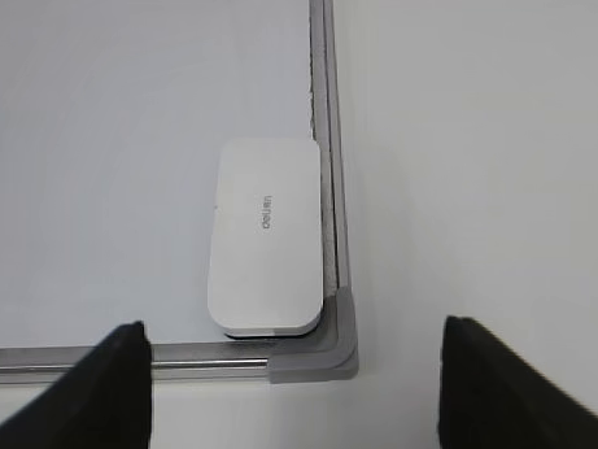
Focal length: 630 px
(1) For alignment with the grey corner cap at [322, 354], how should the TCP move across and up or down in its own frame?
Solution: 1.8 centimeters right, then 11.9 centimeters down
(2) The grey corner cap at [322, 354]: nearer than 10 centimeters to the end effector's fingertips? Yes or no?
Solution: no
